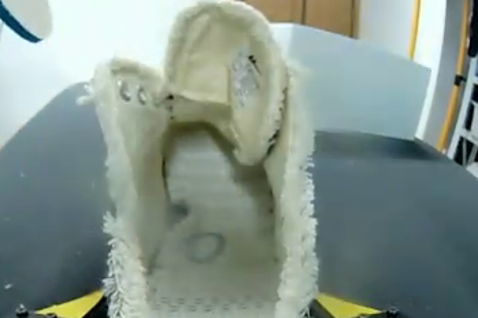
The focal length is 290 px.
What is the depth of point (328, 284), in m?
0.15
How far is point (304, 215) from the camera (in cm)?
10.1
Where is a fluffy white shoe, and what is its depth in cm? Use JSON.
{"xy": [210, 284], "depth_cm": 12.7}
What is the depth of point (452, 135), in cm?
162.6
